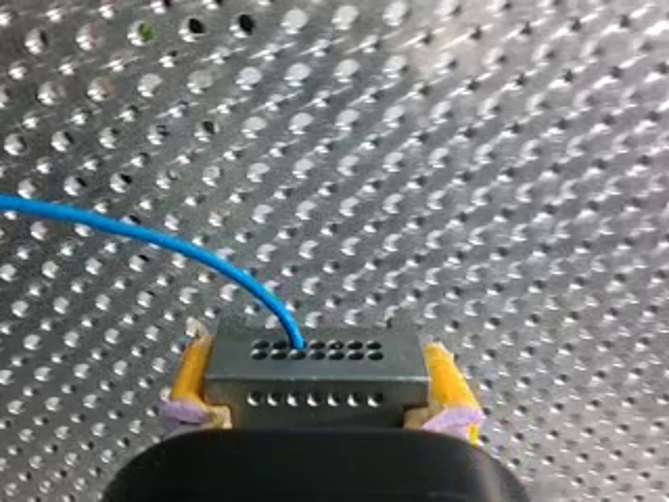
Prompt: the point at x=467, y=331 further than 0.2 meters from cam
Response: Yes

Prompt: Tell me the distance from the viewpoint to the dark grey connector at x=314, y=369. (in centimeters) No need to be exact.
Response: 12 centimeters

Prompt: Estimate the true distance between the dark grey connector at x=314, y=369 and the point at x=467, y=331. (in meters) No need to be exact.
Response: 0.22 meters

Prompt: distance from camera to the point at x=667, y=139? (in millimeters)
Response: 283 millimeters

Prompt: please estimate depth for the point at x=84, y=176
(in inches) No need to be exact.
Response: 11 inches

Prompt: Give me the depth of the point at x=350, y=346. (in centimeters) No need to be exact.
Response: 12 centimeters

